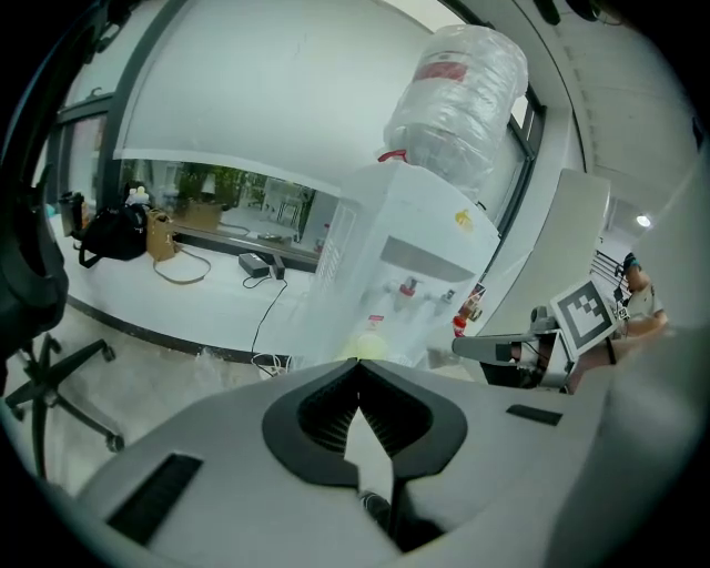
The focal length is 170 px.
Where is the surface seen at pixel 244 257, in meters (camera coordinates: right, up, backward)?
(-0.468, 0.102, -0.630)

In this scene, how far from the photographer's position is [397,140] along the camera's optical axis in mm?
274

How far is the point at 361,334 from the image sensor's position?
350 millimetres

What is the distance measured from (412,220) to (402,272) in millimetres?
108

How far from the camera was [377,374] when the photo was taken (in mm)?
84

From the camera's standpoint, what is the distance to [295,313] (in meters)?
0.595

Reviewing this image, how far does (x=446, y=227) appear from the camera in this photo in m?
0.235

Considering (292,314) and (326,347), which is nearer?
(326,347)

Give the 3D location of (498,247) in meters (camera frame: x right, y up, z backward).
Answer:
(1.220, 0.291, -1.160)

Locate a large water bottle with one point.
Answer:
(466, 83)

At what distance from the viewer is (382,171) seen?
21.1cm

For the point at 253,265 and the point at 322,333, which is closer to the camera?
the point at 322,333

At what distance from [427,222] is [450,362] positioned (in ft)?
0.678

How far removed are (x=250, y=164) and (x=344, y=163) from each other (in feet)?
1.407

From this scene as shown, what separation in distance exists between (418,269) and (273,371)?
0.739 meters

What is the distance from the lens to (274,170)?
0.624 metres

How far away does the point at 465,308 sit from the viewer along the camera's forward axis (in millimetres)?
1115

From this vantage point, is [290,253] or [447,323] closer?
[447,323]
